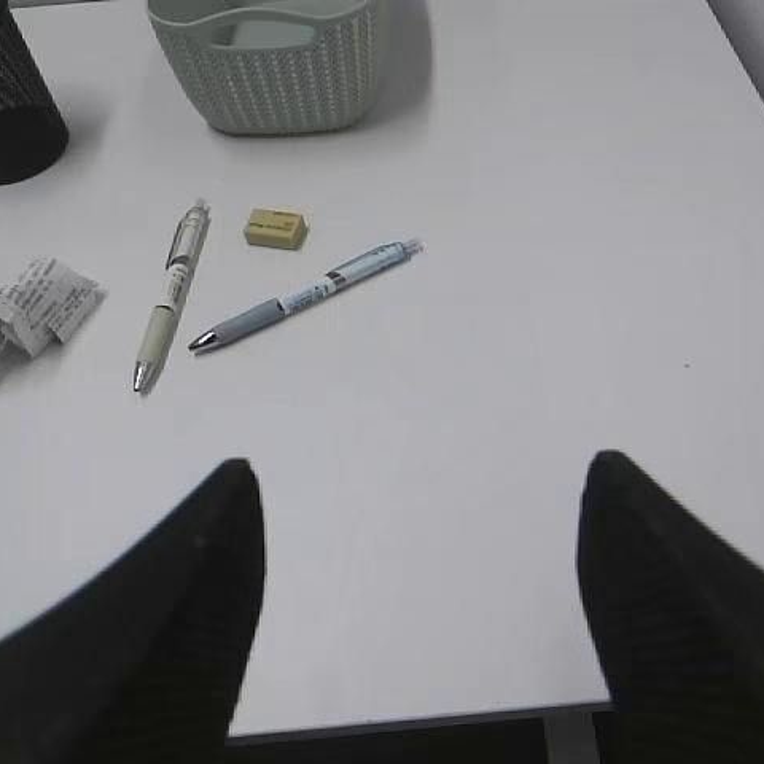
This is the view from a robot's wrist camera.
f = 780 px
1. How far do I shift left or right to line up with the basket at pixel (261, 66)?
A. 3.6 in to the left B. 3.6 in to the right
A.
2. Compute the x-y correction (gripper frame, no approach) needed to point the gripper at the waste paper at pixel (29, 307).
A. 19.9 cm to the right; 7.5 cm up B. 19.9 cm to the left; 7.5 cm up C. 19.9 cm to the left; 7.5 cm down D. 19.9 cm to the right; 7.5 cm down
C.
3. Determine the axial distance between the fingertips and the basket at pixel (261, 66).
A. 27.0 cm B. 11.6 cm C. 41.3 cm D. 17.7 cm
C.
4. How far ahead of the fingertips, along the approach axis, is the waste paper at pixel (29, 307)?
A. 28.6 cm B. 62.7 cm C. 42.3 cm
A.
